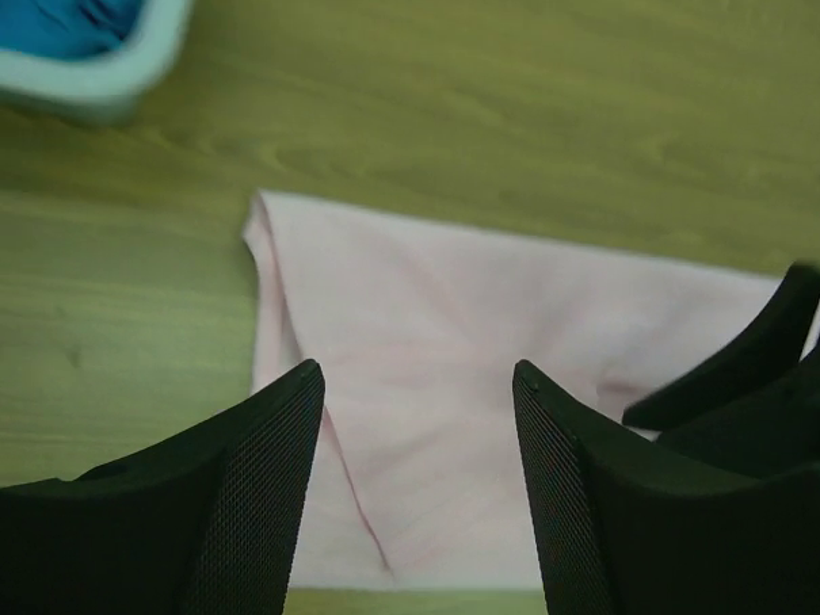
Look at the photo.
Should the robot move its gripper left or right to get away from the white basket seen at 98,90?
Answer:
Right.
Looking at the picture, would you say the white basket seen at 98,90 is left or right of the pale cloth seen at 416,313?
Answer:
Left.
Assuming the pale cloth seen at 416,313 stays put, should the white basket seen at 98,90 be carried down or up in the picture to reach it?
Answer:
Down.
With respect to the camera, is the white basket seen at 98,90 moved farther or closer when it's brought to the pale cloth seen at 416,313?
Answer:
Farther.
